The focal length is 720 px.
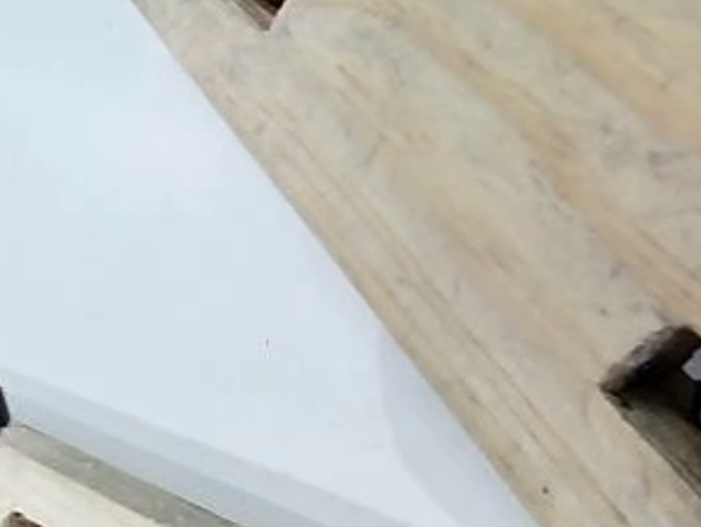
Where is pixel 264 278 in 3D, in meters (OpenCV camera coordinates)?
(-0.018, 0.004, 0.156)

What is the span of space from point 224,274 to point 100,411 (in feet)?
0.157

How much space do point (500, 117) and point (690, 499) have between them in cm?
5.7

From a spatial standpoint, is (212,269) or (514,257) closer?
(514,257)

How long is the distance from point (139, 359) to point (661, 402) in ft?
0.405

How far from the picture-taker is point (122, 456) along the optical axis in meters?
0.166

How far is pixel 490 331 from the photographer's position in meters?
0.097

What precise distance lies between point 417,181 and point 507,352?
0.030m

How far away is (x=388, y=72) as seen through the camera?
0.381 ft

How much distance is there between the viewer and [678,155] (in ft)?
0.295

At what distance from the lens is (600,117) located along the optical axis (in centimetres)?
9.7

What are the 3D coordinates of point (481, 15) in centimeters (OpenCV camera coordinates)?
(1.9, -3.5, 11.0)

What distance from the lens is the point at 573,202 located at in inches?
3.77

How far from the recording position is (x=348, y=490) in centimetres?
12.6

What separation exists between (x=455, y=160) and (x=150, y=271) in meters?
0.098

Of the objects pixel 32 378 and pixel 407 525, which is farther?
pixel 32 378

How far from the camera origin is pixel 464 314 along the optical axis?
100mm

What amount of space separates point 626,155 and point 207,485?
0.103m

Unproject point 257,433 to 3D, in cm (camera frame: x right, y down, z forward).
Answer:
(-1.9, 3.4, 14.3)

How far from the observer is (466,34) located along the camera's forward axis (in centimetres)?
11.1
